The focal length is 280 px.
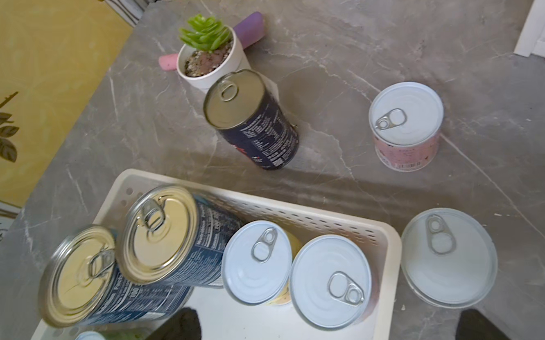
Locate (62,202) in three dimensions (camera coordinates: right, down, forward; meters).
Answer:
(-0.343, 0.051, 0.536)

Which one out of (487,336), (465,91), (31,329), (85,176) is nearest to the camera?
(487,336)

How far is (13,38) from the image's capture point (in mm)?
582

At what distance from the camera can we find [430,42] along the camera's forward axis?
1.186 ft

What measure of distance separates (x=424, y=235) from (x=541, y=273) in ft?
0.411

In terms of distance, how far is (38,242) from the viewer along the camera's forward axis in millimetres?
521

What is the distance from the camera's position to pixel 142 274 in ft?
0.887

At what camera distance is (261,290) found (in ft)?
0.875

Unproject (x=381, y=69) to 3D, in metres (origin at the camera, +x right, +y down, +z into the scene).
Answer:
(0.160, -0.137, 0.378)

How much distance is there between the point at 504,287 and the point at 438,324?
0.071 m

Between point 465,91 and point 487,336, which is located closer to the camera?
point 487,336

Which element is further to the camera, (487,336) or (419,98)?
(419,98)

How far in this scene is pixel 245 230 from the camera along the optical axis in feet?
0.976

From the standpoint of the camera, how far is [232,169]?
418 millimetres

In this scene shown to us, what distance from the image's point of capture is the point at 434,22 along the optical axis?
1.218 feet

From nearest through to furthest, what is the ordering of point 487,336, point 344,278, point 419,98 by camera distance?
point 487,336 < point 344,278 < point 419,98

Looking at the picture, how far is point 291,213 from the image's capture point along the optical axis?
10.62 inches

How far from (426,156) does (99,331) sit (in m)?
0.390

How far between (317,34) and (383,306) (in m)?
0.404

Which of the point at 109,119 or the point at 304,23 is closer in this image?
the point at 304,23

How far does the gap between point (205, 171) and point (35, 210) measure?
12.95 inches

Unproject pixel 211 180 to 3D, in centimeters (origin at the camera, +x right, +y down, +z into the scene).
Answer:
(-8.4, 1.4, 42.6)

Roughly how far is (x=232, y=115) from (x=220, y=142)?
0.147m
